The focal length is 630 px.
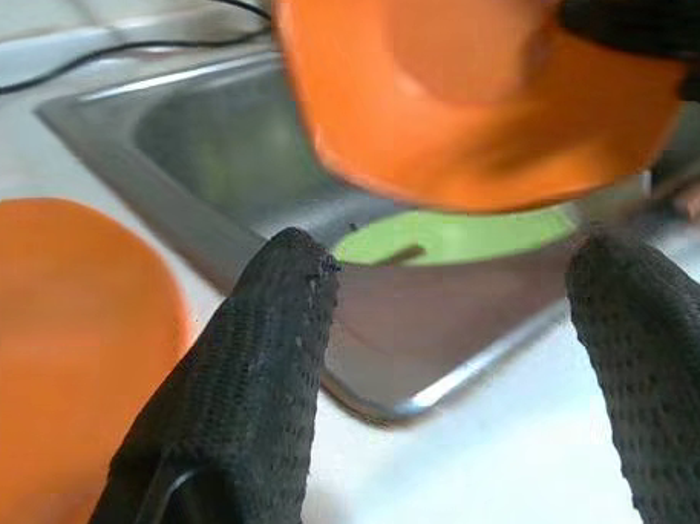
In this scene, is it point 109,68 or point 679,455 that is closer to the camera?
point 679,455

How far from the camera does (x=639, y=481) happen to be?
7.7 cm

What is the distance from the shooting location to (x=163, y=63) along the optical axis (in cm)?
56.2

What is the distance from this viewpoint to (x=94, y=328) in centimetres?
23.2

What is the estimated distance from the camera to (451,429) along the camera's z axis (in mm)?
188

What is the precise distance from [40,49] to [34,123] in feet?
0.358

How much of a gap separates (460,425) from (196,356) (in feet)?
0.438

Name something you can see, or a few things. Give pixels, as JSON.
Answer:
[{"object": "green plate", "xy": [455, 236]}]

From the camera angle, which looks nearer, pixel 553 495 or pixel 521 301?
pixel 553 495

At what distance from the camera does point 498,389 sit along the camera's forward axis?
0.654 feet

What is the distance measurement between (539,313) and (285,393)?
170 mm

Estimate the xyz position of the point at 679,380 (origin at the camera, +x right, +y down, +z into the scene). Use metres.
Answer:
(0.036, 0.013, 0.066)

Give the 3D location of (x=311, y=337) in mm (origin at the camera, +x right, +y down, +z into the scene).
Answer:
(-5, 10, 84)

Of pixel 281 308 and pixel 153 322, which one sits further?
pixel 153 322

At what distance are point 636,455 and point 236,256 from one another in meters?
0.221

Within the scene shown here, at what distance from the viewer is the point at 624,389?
0.081 m

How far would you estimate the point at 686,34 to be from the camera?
230 millimetres

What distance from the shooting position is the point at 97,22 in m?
0.553
